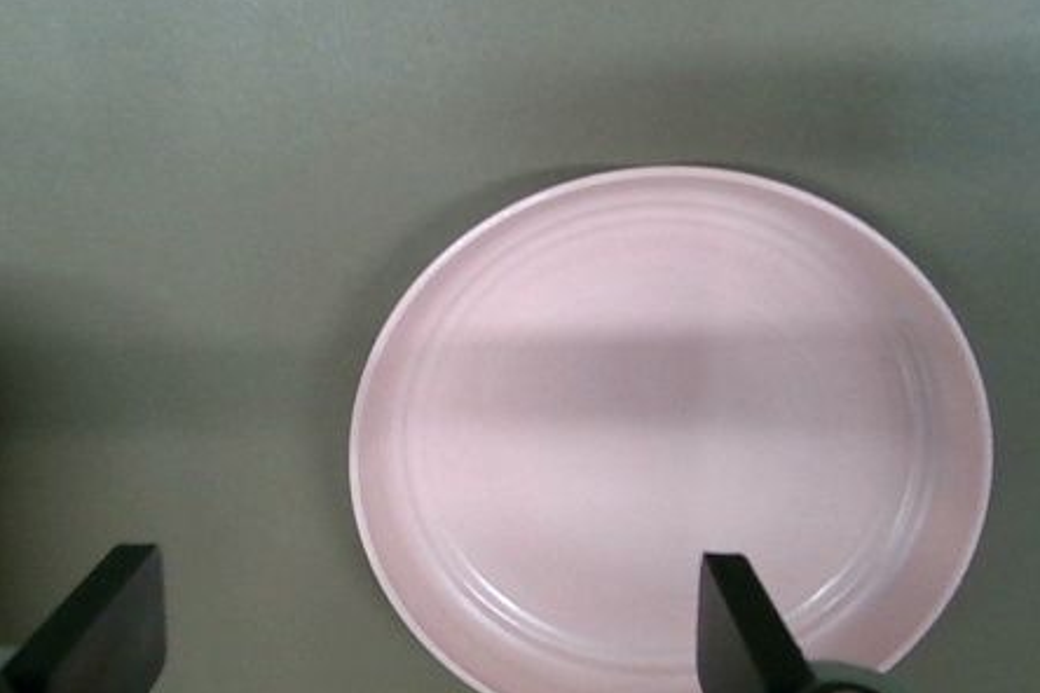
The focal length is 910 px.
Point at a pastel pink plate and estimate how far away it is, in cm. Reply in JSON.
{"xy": [661, 366], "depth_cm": 29.9}
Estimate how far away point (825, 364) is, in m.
0.294
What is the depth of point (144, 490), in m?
0.325
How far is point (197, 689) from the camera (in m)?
0.343
